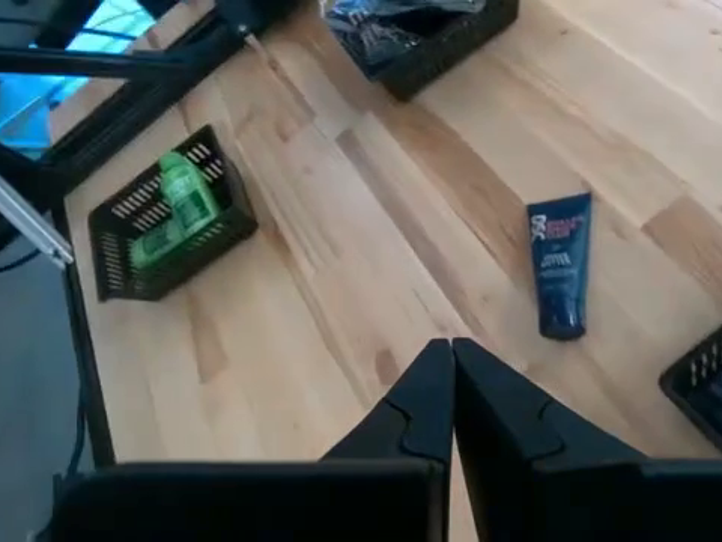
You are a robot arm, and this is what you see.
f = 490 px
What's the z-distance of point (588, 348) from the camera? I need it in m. Estimated at 0.297 meters.
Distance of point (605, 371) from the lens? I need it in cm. I'd say 28.8 centimeters.
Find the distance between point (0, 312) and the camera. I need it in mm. Maybe 2133 millimeters.
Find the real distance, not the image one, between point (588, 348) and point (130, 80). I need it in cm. That's roughly 61.7 centimeters.
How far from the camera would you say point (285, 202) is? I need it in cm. Roughly 46.8 centimeters.
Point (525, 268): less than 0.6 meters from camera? Yep
